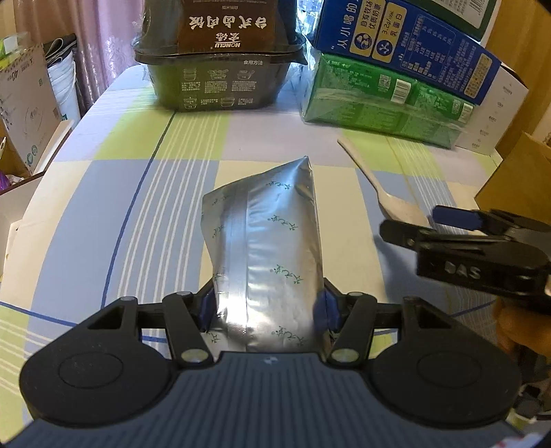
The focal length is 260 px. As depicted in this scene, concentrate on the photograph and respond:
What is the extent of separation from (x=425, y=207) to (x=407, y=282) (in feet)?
0.340

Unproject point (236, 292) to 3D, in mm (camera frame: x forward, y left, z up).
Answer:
(114, 16, -33)

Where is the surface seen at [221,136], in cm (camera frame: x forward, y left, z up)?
(27.0, 5.5, 9.2)

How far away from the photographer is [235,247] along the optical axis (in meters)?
0.128

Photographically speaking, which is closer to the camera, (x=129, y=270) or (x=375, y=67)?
(x=129, y=270)

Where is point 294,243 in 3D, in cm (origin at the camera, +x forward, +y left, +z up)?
(13.2, -1.2, -1.2)

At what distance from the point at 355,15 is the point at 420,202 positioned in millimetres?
219

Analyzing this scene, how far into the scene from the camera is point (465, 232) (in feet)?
0.774

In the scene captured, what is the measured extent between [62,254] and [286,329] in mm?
194

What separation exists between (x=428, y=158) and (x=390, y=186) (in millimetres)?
120

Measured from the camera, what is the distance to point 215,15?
0.190 m

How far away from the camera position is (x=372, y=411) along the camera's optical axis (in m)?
0.040

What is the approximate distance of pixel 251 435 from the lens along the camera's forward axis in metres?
0.036

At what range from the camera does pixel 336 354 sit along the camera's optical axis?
6.1 cm

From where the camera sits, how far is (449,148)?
13.66 inches

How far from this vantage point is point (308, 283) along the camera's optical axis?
0.121 meters

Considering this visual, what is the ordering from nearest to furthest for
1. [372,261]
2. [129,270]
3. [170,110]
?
[129,270] → [372,261] → [170,110]

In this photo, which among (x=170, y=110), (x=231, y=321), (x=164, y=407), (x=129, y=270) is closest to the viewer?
(x=164, y=407)

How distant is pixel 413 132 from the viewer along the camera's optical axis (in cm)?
31.5

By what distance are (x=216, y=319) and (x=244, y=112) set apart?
0.880 ft

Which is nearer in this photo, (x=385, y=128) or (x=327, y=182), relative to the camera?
(x=327, y=182)

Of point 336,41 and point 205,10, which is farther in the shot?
point 336,41

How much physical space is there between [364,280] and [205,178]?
0.545ft
